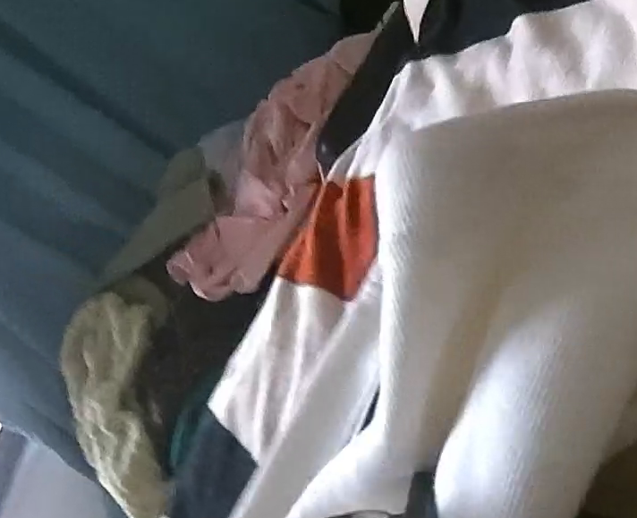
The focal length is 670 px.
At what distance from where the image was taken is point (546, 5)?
355 mm

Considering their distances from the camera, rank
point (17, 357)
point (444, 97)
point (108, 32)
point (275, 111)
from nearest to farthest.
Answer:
point (444, 97) → point (275, 111) → point (17, 357) → point (108, 32)

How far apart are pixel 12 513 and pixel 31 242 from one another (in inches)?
25.85

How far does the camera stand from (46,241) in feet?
4.96

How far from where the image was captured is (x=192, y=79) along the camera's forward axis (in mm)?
1693

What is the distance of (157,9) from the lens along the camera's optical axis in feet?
5.55

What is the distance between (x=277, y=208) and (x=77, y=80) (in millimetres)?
817

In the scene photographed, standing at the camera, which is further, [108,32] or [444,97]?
[108,32]

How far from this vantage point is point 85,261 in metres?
1.53

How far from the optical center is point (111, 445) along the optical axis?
119.6 cm

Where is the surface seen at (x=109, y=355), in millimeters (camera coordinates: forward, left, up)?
(1288, 424, -182)

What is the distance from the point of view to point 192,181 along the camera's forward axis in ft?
4.54

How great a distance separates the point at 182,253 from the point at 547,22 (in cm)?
98.8

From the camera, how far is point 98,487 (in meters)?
1.49

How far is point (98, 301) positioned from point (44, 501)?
21.34 inches

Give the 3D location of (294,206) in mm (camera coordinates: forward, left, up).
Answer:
(1114, 41, 88)

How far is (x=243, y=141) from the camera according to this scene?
1.37 metres

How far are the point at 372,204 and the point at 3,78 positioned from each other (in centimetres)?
148.7

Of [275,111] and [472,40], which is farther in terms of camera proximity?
[275,111]

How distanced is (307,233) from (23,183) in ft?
4.16

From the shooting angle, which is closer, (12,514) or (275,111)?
(275,111)

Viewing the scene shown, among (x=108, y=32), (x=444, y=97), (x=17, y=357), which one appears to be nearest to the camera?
(x=444, y=97)

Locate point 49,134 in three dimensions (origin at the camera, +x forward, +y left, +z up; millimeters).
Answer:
(1560, 680, 316)
